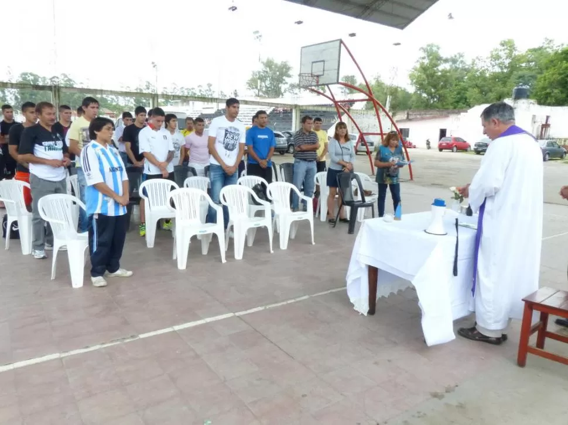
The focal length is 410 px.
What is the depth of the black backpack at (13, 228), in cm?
521.5
